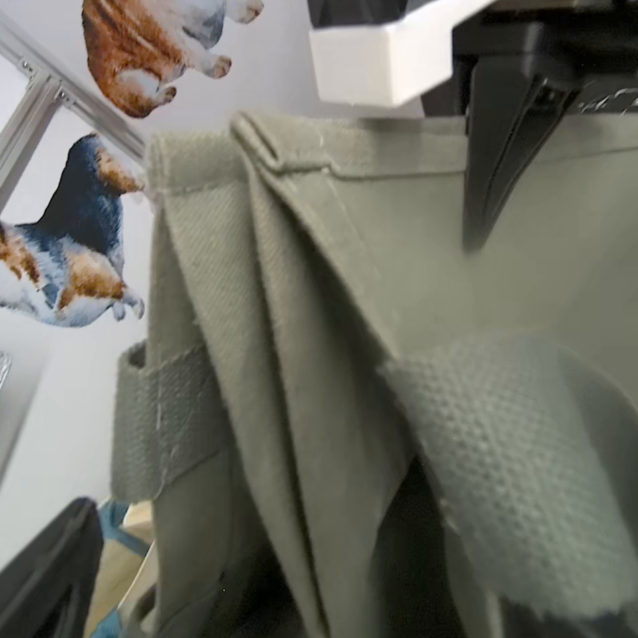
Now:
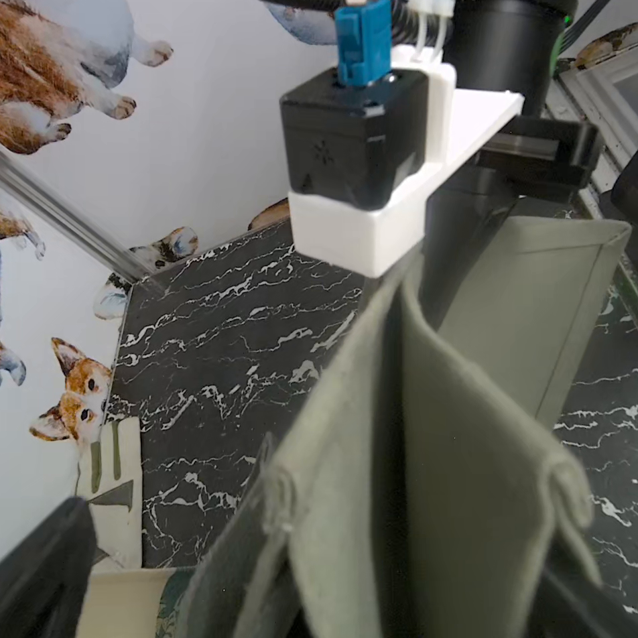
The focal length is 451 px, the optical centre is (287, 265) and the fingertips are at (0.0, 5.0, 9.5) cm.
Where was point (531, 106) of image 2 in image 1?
out of view
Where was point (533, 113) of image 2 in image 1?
out of view
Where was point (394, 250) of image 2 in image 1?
[415, 78]
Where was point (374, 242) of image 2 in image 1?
[391, 62]
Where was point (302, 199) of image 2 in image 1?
[322, 34]
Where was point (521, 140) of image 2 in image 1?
out of view
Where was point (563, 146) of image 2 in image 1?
out of view
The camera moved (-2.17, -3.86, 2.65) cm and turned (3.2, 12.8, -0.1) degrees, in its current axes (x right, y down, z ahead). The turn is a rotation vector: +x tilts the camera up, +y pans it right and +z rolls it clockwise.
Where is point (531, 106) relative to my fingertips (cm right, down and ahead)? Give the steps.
Same point in image 1: out of view, so can't triangulate
Depth by eye ≈ 18.1 cm
Right of the camera ≈ 9.9 cm
Down from the camera ≈ -6.0 cm
From the fingertips = (right, down, depth) - fingertips = (9.9, -6.0, 18.1) - (0.0, 5.0, 9.5) = (9.9, -11.0, 8.6) cm
Is that point where the fingertips would close? no
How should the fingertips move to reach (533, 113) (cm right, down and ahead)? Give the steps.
Same point in image 1: out of view, so can't triangulate
Depth by eye ≈ 18.2 cm
Right of the camera ≈ 10.0 cm
Down from the camera ≈ -5.8 cm
From the fingertips = (right, down, depth) - fingertips = (10.0, -5.8, 18.2) - (0.0, 5.0, 9.5) = (10.0, -10.8, 8.7) cm
Is that point where the fingertips would close? no
